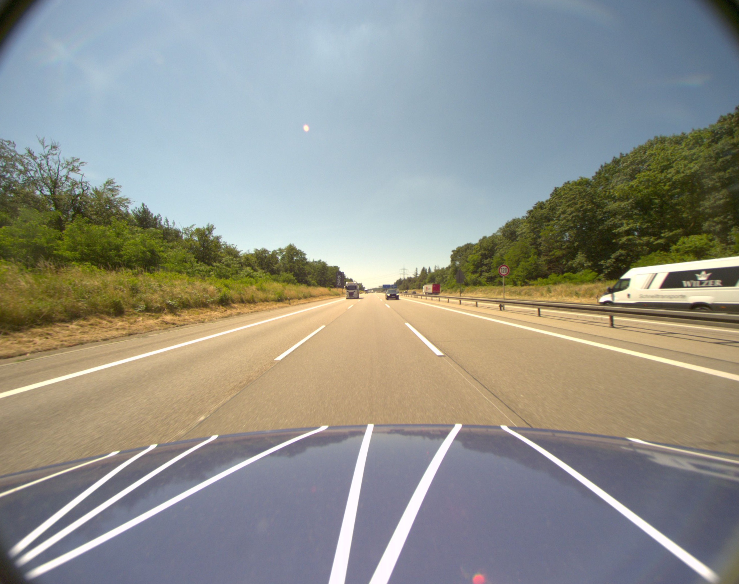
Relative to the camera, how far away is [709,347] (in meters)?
6.51

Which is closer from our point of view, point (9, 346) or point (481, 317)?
point (9, 346)

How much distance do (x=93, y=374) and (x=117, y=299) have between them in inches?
352

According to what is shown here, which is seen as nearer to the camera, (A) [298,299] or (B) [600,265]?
(A) [298,299]

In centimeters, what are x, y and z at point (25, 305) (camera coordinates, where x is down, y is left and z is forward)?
(40, 1252, 941)

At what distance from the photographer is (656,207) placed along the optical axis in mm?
46136

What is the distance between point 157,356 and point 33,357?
11.4ft

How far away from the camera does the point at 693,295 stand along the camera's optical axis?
10796 mm

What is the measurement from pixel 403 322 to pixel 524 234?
236ft

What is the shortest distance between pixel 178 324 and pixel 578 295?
4524 centimetres

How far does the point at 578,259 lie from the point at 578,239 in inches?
152

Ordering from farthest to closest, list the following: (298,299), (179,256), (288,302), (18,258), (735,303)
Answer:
(298,299) > (288,302) > (179,256) > (18,258) > (735,303)

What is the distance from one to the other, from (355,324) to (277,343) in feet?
16.5

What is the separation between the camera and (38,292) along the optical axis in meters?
10.2

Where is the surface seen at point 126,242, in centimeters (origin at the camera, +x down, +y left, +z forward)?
(-450, 2117, 2250)

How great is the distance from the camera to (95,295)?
1216 centimetres

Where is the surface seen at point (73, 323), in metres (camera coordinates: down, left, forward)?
(1.13, 11.77, 10.26)

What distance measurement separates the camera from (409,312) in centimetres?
1883

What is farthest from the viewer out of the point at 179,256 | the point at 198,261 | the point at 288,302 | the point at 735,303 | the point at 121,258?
the point at 198,261

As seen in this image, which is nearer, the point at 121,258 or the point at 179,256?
the point at 121,258

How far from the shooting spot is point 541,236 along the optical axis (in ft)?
210

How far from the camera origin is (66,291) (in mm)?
10886

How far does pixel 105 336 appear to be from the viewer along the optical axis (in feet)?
33.0
